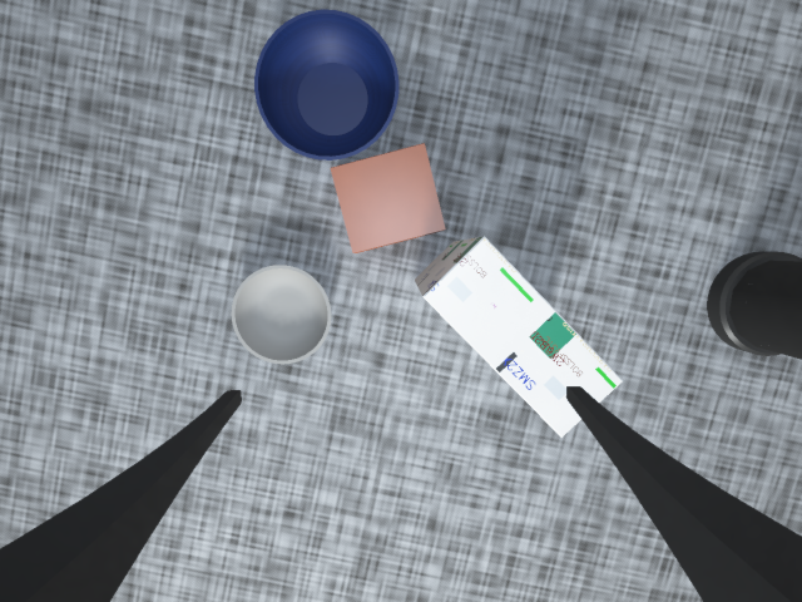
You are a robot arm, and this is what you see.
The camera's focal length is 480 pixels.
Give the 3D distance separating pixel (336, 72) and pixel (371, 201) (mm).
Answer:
120 mm
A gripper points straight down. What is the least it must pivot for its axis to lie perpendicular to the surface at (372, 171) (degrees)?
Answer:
0°
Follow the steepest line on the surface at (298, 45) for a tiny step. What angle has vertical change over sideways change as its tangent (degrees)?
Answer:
54°
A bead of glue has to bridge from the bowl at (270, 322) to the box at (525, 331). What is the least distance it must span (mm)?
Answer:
75 mm
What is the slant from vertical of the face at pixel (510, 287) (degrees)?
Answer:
90°
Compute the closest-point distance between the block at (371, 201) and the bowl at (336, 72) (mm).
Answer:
4 mm
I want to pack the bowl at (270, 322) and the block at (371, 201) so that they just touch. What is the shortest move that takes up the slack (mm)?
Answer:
39 mm
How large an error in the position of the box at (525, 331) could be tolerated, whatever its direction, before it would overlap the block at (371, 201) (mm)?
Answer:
14 mm
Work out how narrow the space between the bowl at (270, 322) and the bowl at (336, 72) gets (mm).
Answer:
89 mm
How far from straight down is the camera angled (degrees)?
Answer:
6°
